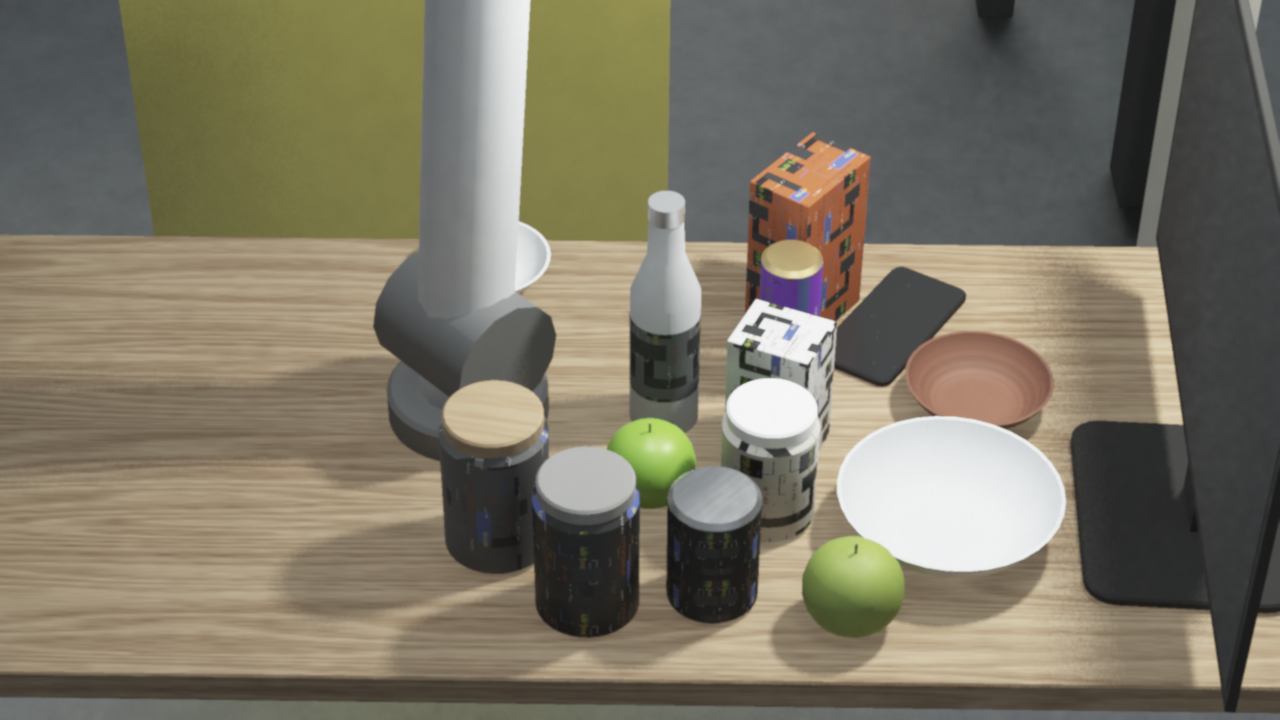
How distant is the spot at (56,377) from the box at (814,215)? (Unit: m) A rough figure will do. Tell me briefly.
I'd say 0.7 m.
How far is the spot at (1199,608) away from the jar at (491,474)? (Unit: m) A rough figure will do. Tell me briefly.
0.6 m
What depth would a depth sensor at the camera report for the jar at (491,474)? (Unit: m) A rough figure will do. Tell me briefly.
Estimated at 2.0 m.
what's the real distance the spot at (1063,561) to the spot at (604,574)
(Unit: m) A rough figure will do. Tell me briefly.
About 0.4 m.
